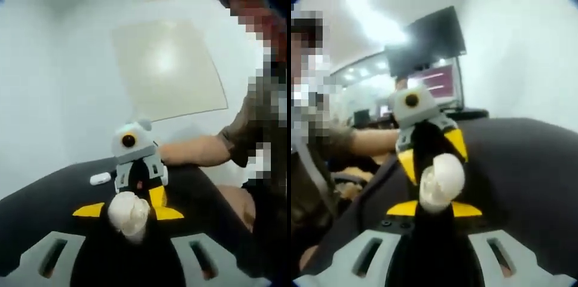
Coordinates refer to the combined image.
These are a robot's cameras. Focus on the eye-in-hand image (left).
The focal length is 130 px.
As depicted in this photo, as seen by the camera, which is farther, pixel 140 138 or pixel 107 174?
pixel 107 174

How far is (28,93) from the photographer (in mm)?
442

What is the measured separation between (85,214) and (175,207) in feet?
0.402

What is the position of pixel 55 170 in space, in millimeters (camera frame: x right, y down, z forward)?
(-523, 164, 617)

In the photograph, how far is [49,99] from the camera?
0.622 m

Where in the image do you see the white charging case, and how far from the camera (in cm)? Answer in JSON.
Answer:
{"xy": [100, 179], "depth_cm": 31.5}

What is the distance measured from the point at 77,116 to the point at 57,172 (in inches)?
14.62

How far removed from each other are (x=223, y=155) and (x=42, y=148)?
821mm

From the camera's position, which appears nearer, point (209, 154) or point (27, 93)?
point (209, 154)

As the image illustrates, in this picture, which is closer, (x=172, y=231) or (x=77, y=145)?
(x=172, y=231)

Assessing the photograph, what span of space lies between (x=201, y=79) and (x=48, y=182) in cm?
94.2

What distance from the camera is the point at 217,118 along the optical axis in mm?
654

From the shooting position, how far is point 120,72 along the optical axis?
65.4 cm

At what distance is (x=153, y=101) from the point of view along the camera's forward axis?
0.672 m

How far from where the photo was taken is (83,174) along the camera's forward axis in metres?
0.445

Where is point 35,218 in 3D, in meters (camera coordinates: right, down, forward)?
(-0.207, 0.149, 0.146)

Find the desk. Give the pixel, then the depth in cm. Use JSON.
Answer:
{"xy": [40, 203], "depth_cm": 21.1}

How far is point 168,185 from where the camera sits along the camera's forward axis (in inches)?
9.19

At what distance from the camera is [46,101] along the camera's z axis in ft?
1.948
